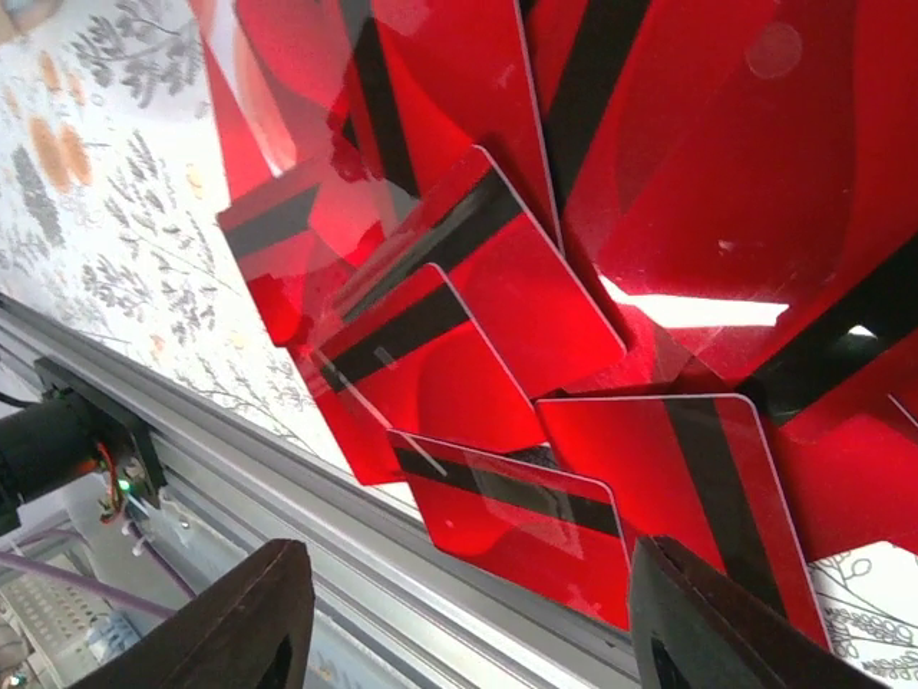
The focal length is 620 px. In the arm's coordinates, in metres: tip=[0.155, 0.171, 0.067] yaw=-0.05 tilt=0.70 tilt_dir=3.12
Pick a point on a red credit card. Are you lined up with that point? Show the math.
Red credit card: pixel (519, 517)
Where the gripper would land if it went straight down: (645, 418)
Offset right in the picture ≈ -0.037 m
Offset up in the picture ≈ -0.050 m
Picture right, in the arm's axes = (cos(yaw), sin(yaw)) = (cos(-0.05), sin(-0.05)) = (0.999, -0.050)
Picture up, in the arm's axes = (-sin(yaw), cos(yaw)) = (0.050, 0.999)
Move = offset right * picture right + offset up * picture up = -0.037 * (0.999, -0.050) + (-0.050) * (0.050, 0.999) = (-0.039, -0.048) m
New position = tip + move = (0.155, 0.171) + (-0.039, -0.048) = (0.116, 0.123) m
Length of the move = sqrt((-0.039)^2 + (-0.048)^2) = 0.062 m
Lined up (within 0.02 m)? 0.062 >= 0.02, so no
